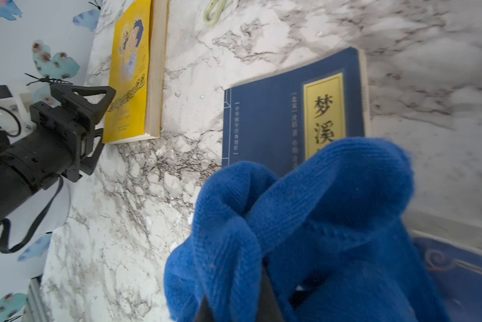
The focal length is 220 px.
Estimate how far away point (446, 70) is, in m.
0.136
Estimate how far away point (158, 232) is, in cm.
28.1
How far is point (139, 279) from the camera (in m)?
0.293
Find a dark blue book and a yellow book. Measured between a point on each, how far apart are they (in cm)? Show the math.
Dark blue book: pixel (287, 113), depth ≈ 19.2 cm
Yellow book: pixel (137, 64), depth ≈ 32.3 cm
Difference across the image ≈ 20.4 cm
Depth difference = 32.3 − 19.2 = 13.1 cm
Total distance = √(difference across the image² + depth difference²) = √(20.4² + 13.1²) = 24.2 cm
